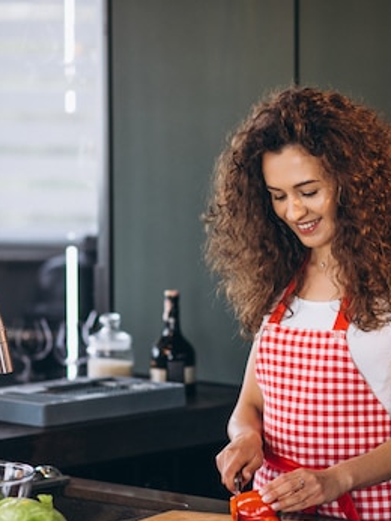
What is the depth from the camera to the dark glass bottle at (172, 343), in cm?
378.1
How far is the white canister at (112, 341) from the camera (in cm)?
396.2
